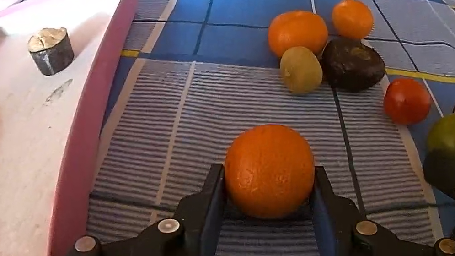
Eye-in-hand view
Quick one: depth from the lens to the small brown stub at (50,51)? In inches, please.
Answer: Somewhere near 5.9 inches.
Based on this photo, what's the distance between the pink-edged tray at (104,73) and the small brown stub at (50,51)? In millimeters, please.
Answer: Somewhere around 57 millimeters.
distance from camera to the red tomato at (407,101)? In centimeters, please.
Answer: Maybe 15.3 centimeters.
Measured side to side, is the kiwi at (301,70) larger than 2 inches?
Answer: No
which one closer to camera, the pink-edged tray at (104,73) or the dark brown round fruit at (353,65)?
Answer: It looks like the pink-edged tray is nearer.
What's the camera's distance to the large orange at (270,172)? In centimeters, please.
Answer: Maybe 10.0 centimeters.
